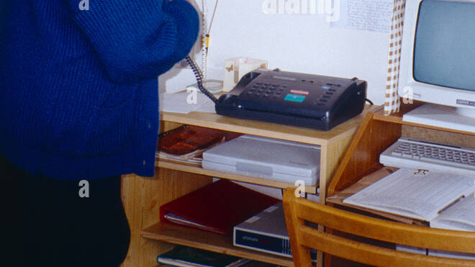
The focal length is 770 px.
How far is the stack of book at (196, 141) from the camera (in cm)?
226.4
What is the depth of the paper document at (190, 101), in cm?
232.4
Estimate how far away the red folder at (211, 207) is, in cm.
234.6
